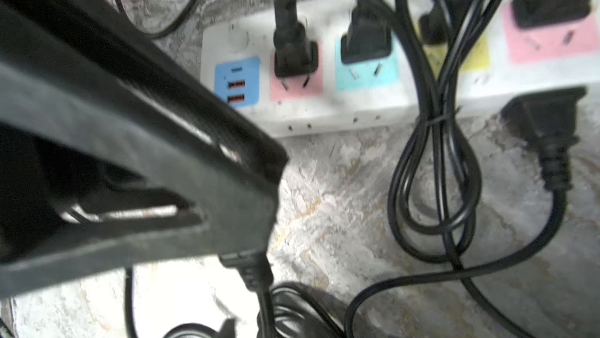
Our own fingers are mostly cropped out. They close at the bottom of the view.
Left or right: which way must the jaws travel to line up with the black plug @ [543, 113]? right
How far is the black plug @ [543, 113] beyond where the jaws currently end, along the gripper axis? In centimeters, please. 6.5 cm
